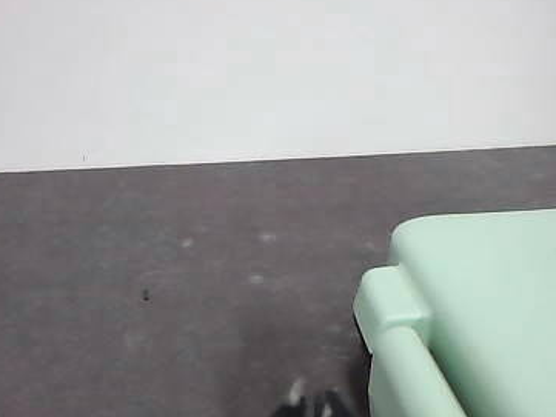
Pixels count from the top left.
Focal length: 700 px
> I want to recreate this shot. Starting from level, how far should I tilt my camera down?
Approx. 22 deg.
